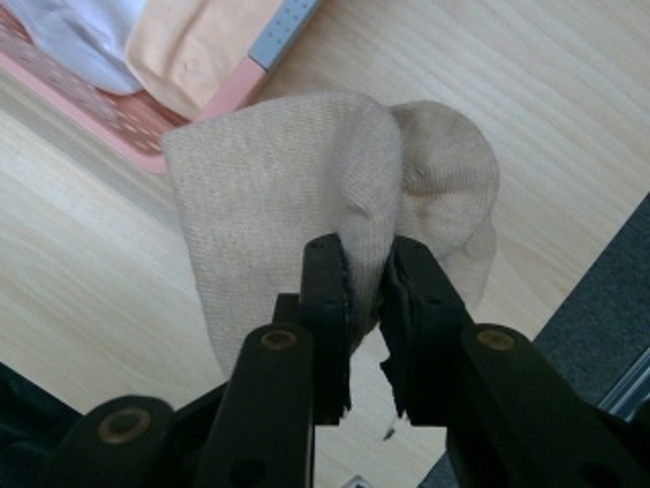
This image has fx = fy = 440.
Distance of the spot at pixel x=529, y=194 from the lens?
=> Depth: 27.7 centimetres.
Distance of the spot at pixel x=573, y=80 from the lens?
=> Depth: 26.8 centimetres.
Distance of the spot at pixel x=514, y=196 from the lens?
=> Depth: 27.7 centimetres.
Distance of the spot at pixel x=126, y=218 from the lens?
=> Depth: 27.7 centimetres.
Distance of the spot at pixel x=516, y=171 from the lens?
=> Depth: 27.5 centimetres.
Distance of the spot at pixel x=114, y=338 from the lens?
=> Depth: 28.7 centimetres.
